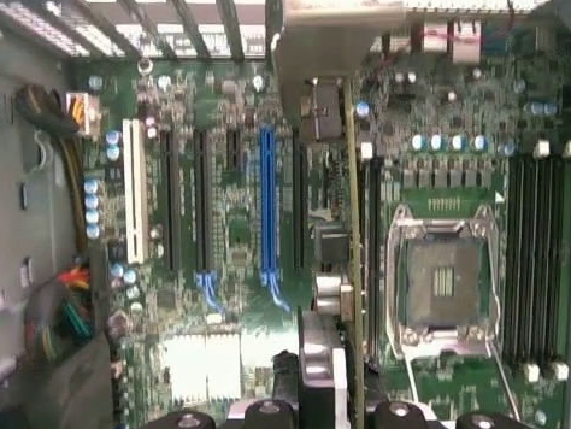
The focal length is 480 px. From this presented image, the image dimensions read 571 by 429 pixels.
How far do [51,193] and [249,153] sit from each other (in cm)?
11.8

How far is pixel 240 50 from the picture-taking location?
0.916 ft

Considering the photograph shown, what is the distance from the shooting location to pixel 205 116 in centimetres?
30.1

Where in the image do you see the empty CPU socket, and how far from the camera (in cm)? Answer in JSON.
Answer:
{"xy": [441, 280], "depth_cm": 31.1}

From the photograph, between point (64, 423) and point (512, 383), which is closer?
point (64, 423)

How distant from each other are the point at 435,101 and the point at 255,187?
129mm

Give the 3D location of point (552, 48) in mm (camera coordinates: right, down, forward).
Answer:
(162, -101, 283)

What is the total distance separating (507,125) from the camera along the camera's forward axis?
0.31m

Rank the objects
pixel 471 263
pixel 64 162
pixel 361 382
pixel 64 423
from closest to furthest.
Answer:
pixel 361 382 < pixel 64 423 < pixel 64 162 < pixel 471 263

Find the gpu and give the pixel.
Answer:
(333, 293)

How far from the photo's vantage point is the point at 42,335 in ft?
0.78

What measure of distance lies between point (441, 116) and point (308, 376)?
23.6 cm

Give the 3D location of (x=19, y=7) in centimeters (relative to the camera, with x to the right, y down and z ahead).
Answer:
(-11.3, -8.8, 20.6)

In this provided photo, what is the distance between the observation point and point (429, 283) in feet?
1.02

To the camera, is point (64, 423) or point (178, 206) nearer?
point (64, 423)

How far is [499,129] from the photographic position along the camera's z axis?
1.009 feet

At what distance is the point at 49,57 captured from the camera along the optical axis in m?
0.28

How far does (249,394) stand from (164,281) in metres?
0.09

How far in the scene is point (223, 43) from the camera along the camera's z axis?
0.874 feet
